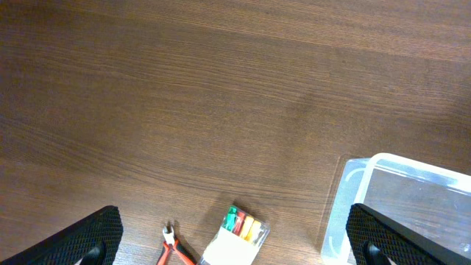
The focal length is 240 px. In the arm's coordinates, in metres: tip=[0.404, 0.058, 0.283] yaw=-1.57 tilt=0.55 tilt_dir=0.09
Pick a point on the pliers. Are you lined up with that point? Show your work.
Pliers: at (172, 245)
Where the gripper would land: (245, 170)
Offset right in the image ~ -0.113 m
Offset up in the image ~ -0.118 m
Image right, in the arm's axes = (cos(yaw), sin(yaw)) = (cos(-1.57), sin(-1.57)) = (0.001, -1.000)
Image up, in the arm's axes = (-sin(yaw), cos(yaw)) = (1.000, 0.001)
Move = offset right * image right + offset up * image up = -0.113 * (0.001, -1.000) + (-0.118) * (1.000, 0.001) = (-0.118, 0.113) m
Goal = tip + move = (0.404, 0.058) + (-0.118, 0.113) = (0.286, 0.171) m
Length of the move = sqrt((-0.118)**2 + 0.113**2) = 0.163 m
Lined up (within 0.02 m)? 0.163 >= 0.02, so no
